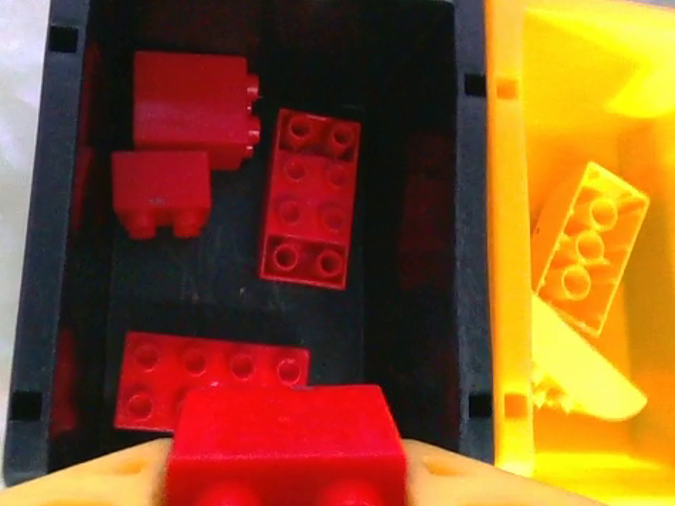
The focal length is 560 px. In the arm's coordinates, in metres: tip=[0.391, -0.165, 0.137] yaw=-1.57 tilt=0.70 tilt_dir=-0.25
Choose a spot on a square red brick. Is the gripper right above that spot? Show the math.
Square red brick: pixel (284, 444)
Spot straight below the gripper: (283, 432)
Gap right in the picture ~ -0.004 m
Gap up in the picture ~ 0.001 m
Picture right, in the arm's axes = (cos(yaw), sin(yaw)) = (cos(-1.57), sin(-1.57)) = (0.001, -1.000)
Picture up, in the arm's axes = (-sin(yaw), cos(yaw)) = (1.000, 0.001)
Move = gap right * picture right + gap up * picture up = -0.004 * (0.001, -1.000) + 0.001 * (1.000, 0.001) = (0.001, 0.004) m
New position = tip + move = (0.391, -0.165) + (0.001, 0.004) = (0.392, -0.161) m
Length of the move = sqrt(0.001**2 + 0.004**2) = 0.004 m
Lined up (within 0.02 m)? 0.004 < 0.02, so yes
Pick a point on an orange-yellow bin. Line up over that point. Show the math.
Orange-yellow bin: pixel (505, 245)
Spot straight below the gripper: (283, 432)
Gap right in the picture ~ 0.070 m
Gap up in the picture ~ 0.043 m
Picture right, in the arm's axes = (cos(yaw), sin(yaw)) = (cos(-1.57), sin(-1.57)) = (0.001, -1.000)
Picture up, in the arm's axes = (-sin(yaw), cos(yaw)) = (1.000, 0.001)
Move = gap right * picture right + gap up * picture up = 0.070 * (0.001, -1.000) + 0.043 * (1.000, 0.001) = (0.043, -0.070) m
New position = tip + move = (0.391, -0.165) + (0.043, -0.070) = (0.434, -0.235) m
Length of the move = sqrt(0.043**2 + (-0.070)**2) = 0.082 m
Lined up already (within 0.02 m)? 0.082 >= 0.02, so no
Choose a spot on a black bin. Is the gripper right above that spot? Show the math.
Black bin: pixel (43, 202)
Spot straight below the gripper: (283, 432)
Gap right in the picture ~ -0.051 m
Gap up in the picture ~ 0.048 m
Picture right, in the arm's axes = (cos(yaw), sin(yaw)) = (cos(-1.57), sin(-1.57)) = (0.001, -1.000)
Picture up, in the arm's axes = (-sin(yaw), cos(yaw)) = (1.000, 0.001)
Move = gap right * picture right + gap up * picture up = -0.051 * (0.001, -1.000) + 0.048 * (1.000, 0.001) = (0.048, 0.051) m
New position = tip + move = (0.391, -0.165) + (0.048, 0.051) = (0.439, -0.114) m
Length of the move = sqrt(0.048**2 + 0.051**2) = 0.070 m
Lined up (within 0.02 m)? 0.070 >= 0.02, so no
